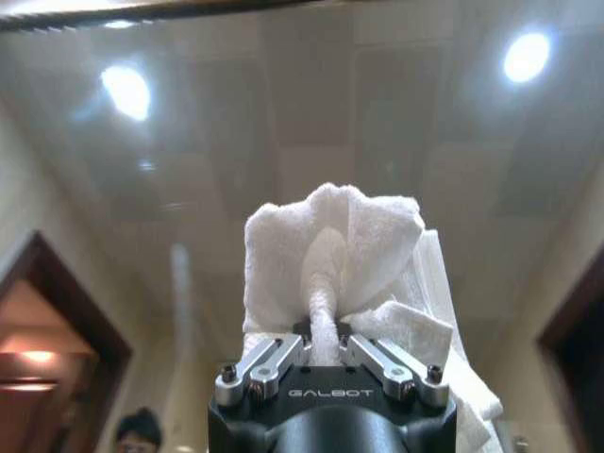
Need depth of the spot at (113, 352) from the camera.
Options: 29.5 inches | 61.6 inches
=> 61.6 inches
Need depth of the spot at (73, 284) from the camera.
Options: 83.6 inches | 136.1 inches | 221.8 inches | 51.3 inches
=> 51.3 inches
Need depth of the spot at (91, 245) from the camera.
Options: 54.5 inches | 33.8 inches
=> 54.5 inches
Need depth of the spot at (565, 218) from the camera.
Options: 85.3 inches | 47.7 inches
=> 47.7 inches
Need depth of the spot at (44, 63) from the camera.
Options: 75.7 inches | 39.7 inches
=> 39.7 inches
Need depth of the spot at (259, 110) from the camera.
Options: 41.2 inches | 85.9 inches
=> 41.2 inches
